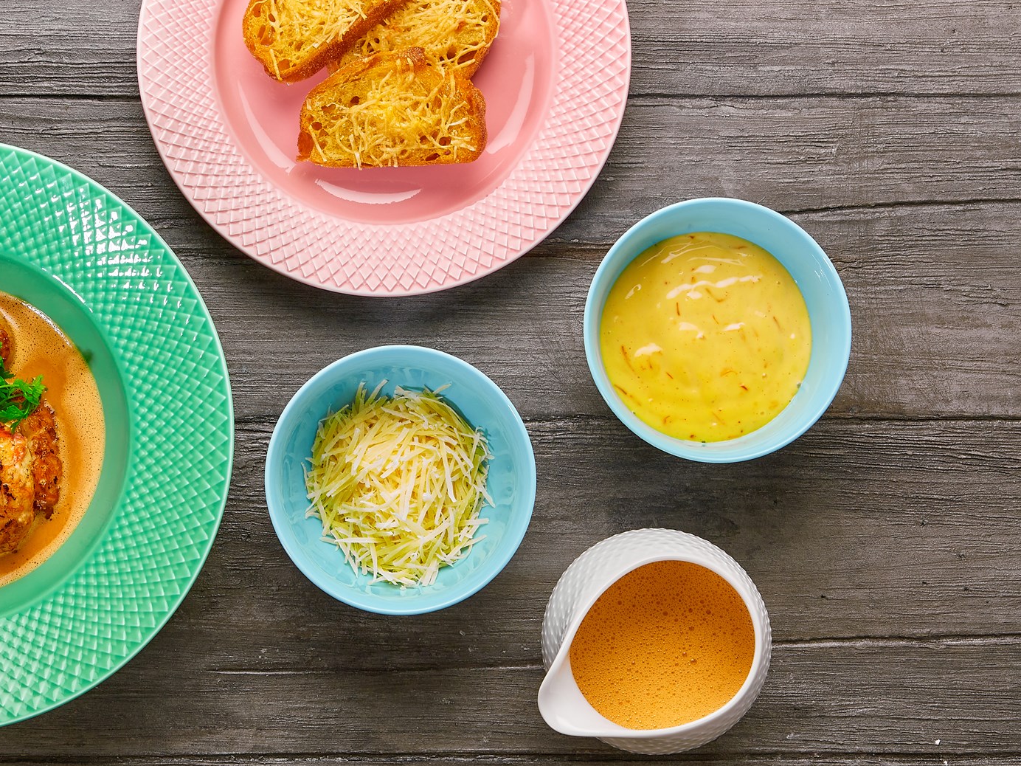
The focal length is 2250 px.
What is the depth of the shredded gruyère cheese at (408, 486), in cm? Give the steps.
Edge pixels: (397, 387), (397, 585)
Real size ≈ 8.3 cm
Size in pixels = 585 − 387 = 198 px
Depth = focal length × real size / size in pixels = 2250 × 8.3 / 198 = 94.3 cm
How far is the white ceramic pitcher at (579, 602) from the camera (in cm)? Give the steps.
Edge pixels: (541, 641), (771, 641)
Real size ≈ 9.4 cm
Size in pixels = 771 − 541 = 230 px
Depth = focal length × real size / size in pixels = 2250 × 9.4 / 230 = 92.0 cm
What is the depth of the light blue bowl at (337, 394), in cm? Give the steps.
Edge pixels: (265, 480), (535, 480)
Real size ≈ 11.3 cm
Size in pixels = 535 − 265 = 270 px
Depth = focal length × real size / size in pixels = 2250 × 11.3 / 270 = 94.2 cm
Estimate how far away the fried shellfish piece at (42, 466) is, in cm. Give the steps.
Edge pixels: (30, 412), (53, 513)
Real size ≈ 4.3 cm
Size in pixels = √((53 − 30)² + (513 − 412)²) = 104 px
Depth = focal length × real size / size in pixels = 2250 × 4.3 / 104 = 93.0 cm
